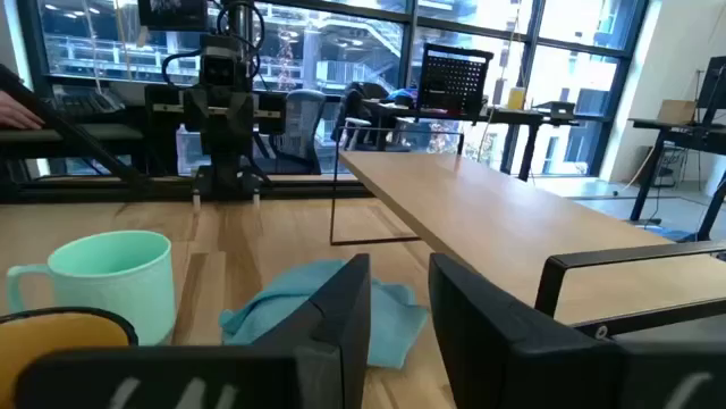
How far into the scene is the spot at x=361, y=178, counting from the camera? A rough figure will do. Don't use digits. forty-two centimetres
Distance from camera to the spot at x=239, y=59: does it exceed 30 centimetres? yep
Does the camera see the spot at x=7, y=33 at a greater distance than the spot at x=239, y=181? yep
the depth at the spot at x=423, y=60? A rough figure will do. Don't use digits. two hundred thirty-nine centimetres
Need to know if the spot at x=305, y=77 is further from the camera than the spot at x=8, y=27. yep
